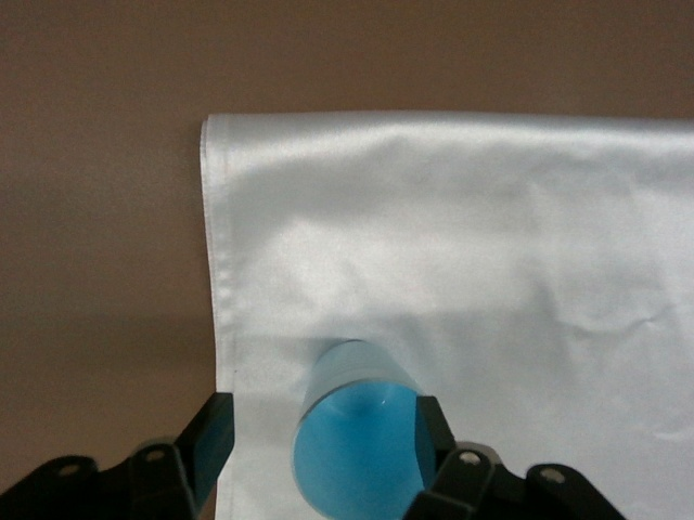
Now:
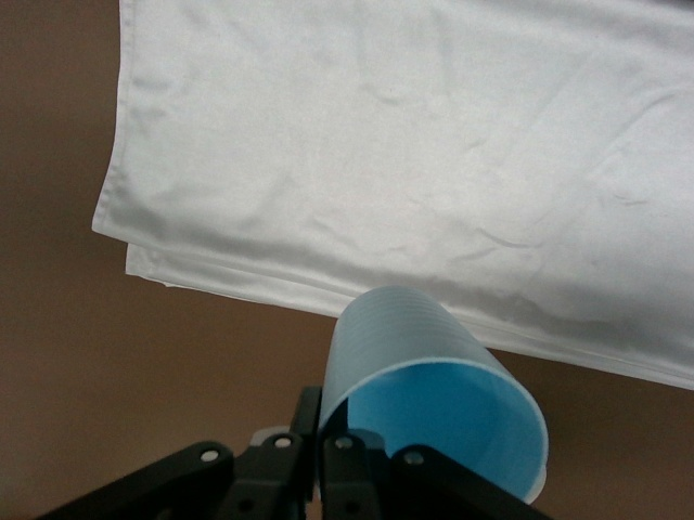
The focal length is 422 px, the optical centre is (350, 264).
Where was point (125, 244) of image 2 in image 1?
out of view
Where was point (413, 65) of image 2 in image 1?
[626, 274]
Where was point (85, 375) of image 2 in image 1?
out of view
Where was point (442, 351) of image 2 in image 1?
moved
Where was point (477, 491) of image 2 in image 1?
on the gripper
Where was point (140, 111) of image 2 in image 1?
[253, 410]
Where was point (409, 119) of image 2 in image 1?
[628, 341]
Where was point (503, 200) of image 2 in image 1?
out of view
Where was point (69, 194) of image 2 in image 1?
out of view
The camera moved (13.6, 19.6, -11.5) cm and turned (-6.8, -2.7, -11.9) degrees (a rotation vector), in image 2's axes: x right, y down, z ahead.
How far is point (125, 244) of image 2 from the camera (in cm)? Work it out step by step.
Same point in image 1: out of view, so can't triangulate
Estimated depth ≈ 44.0 cm
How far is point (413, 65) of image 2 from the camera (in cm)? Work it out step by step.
Same point in image 1: (626, 274)
Lens distortion: small
Without the rotation = (626, 274) rotated by (6.8, 2.7, 11.9) degrees = (651, 284)
Disparity in x = 651 − 413 = 238 px
Pixels from centre = 651 − 350 = 301 px
Depth = (focal length × move right − pixels from centre × move ahead) / disparity = (422 × 13.6 − 301 × (-11.5)) / 238 = (5739.2 − (-3461.5)) / 238 = 9200.7 / 238 = 38.7 cm
